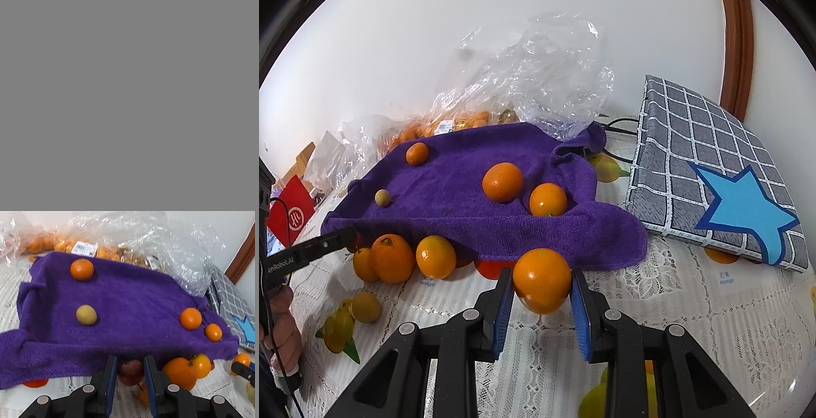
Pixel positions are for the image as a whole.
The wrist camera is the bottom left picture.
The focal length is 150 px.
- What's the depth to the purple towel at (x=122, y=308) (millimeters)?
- 235 mm
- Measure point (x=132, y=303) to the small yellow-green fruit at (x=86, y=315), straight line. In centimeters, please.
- 10.1 cm
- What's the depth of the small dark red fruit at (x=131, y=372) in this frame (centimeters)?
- 12.2 cm
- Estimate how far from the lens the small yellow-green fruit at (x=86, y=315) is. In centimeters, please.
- 17.3 cm
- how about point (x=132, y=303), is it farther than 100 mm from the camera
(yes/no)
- Yes
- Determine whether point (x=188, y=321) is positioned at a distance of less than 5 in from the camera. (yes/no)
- No
